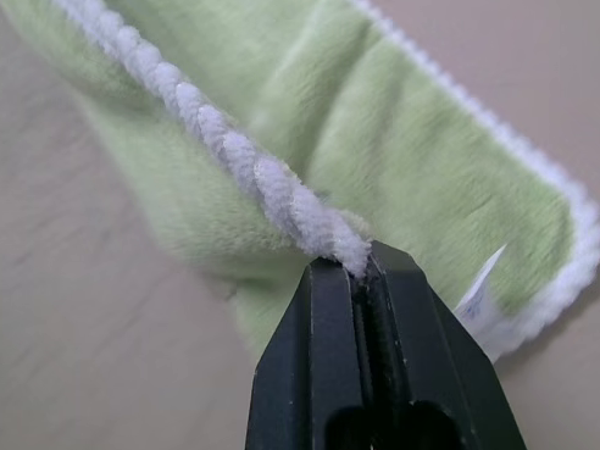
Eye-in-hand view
- Calculate the distance from the spot at [557, 198] to the spot at [353, 181]. I need it in cm.
- I get 7.2 centimetres.
- What's the z-distance of the spot at [323, 372] from the camera? I need it in cm.
- I'd estimate 6.0 centimetres.
- Depth reading at the spot at [353, 181]? I need it in cm.
- Depth: 16.6 centimetres.
- Is the spot at [39, 144] or is the spot at [407, 260] the farther one from the camera?
- the spot at [39, 144]
- How far does the spot at [221, 293] sit from the spot at [225, 155]? I need it in cm.
- Around 6.1 centimetres.
